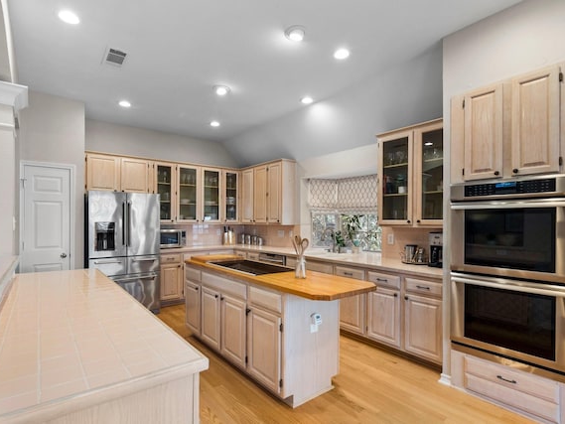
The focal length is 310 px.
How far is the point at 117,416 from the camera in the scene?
0.94 meters

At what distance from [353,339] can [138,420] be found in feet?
10.1

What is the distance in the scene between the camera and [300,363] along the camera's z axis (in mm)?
2349

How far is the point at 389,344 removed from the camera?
3.22 metres

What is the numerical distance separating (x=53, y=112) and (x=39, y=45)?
139 centimetres

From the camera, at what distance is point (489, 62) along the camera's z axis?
8.04 feet

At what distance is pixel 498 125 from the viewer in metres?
2.35

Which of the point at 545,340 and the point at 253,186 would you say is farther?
the point at 253,186

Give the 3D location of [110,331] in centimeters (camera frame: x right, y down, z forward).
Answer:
(-75, 52, 133)

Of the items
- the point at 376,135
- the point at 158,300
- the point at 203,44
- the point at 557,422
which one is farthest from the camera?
the point at 158,300

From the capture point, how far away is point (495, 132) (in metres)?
2.36

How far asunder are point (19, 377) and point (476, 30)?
3.39 metres

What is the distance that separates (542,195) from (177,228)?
4.96 meters

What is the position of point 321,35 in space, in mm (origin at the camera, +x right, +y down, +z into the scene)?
(318, -1464, 2599)

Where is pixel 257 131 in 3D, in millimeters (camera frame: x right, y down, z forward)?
(-427, -1366, 5298)

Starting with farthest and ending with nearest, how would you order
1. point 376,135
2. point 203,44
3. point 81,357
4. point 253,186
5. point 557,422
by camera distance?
point 253,186 → point 376,135 → point 203,44 → point 557,422 → point 81,357

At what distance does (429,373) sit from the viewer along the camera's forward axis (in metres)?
2.85

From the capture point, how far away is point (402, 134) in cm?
339

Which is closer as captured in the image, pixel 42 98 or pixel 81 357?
pixel 81 357

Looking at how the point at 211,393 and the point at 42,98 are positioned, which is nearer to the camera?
the point at 211,393

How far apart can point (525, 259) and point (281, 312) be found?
1.75 metres

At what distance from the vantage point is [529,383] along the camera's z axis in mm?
2212

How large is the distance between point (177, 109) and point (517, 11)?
376cm
